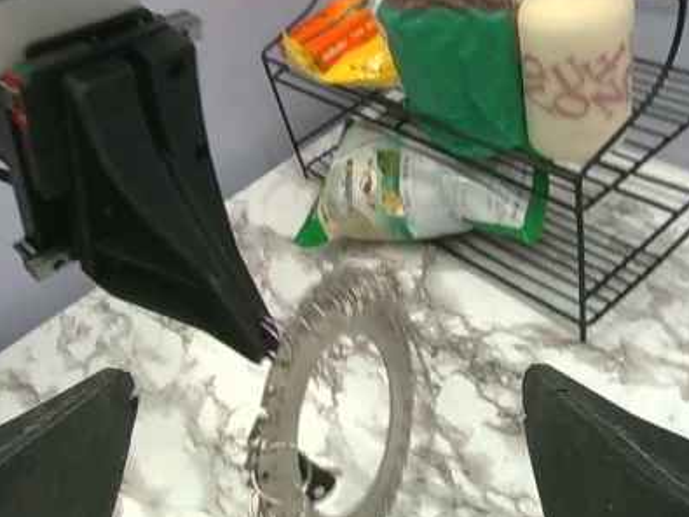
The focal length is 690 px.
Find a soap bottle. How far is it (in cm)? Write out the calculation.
Position in the image: (578, 13)
Endpoints: (517, 15), (634, 15)
Span in pixels = 634 - 517 = 117 px
True span: about 7.7 cm
Depth = focal length * true span / span in pixels = 690 * 7.7 / 117 = 45.4 cm
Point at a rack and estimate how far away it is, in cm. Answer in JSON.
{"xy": [623, 210], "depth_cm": 67.6}
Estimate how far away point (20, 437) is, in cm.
10.3
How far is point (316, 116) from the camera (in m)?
0.940
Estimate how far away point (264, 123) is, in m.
0.904
